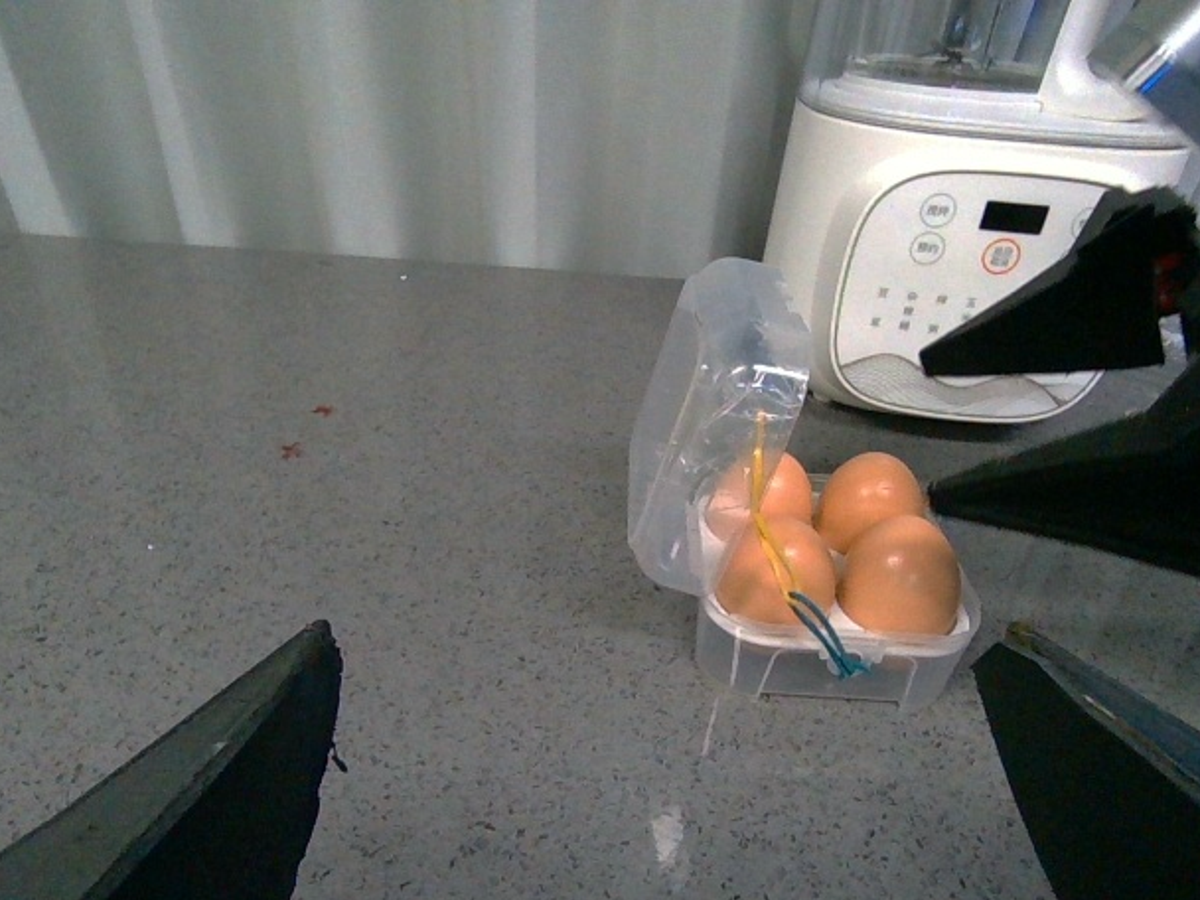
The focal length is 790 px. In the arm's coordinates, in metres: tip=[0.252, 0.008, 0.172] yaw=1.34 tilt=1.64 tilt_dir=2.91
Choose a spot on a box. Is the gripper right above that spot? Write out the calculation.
Box: at (837, 662)
Where the gripper would land: below the image
Error right in the image ≈ 0.077 m
Error up in the image ≈ 0.126 m
Image right, in the arm's axes = (cos(yaw), sin(yaw)) = (cos(1.34), sin(1.34)) = (0.229, 0.973)
Image up, in the arm's axes = (-sin(yaw), cos(yaw)) = (-0.973, 0.229)
Move = error right × image right + error up × image up = 0.077 × (0.229, 0.973) + 0.126 × (-0.973, 0.229) = (-0.105, 0.104) m
New position = tip + move = (0.252, 0.008) + (-0.105, 0.104) = (0.147, 0.112) m
Distance to move = √((-0.105)² + 0.104²) = 0.148 m
Lined up (within 0.02 m)? 0.148 ≥ 0.02, so no
